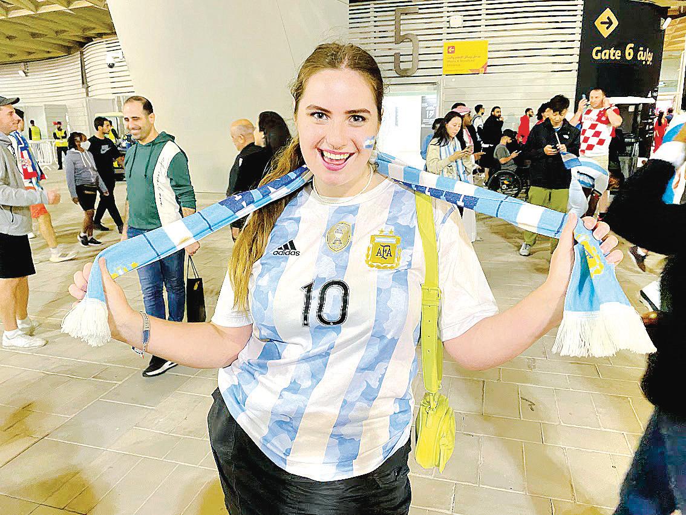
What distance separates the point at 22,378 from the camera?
3.63 m

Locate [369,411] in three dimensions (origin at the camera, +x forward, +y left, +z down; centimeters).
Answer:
(115, -6, 35)

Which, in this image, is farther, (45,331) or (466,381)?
(45,331)

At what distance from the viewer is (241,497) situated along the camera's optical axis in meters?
1.22

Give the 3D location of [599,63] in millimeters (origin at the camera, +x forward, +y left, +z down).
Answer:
(7523, -3777, -2859)

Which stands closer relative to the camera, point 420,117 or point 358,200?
point 358,200

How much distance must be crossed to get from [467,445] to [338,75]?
223cm

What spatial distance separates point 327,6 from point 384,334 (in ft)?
36.2

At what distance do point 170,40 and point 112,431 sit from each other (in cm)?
860

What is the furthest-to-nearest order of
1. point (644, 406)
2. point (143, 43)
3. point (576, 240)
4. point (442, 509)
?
point (143, 43), point (644, 406), point (442, 509), point (576, 240)

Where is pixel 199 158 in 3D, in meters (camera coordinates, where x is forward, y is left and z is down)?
(11.38, 3.20, -2.21)

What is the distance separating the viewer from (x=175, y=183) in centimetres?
353

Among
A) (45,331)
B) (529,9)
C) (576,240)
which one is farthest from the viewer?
(529,9)

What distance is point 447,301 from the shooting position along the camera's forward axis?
117cm

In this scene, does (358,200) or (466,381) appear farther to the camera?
(466,381)

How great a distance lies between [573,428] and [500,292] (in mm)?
2367

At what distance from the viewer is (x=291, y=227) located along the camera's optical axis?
129 cm

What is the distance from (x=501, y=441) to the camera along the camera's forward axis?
2783 millimetres

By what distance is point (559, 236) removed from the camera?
1124 mm

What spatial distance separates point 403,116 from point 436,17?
2.97 meters

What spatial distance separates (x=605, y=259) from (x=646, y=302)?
65cm

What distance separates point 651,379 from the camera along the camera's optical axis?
140 cm

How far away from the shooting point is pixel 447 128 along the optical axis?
6.07m
